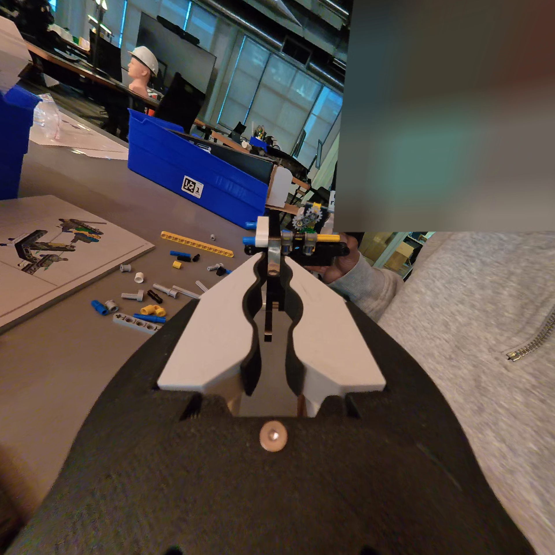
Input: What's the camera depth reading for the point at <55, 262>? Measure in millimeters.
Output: 194 mm
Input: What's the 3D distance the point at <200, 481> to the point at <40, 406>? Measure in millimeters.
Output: 135 mm
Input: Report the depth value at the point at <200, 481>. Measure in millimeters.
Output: 44 mm
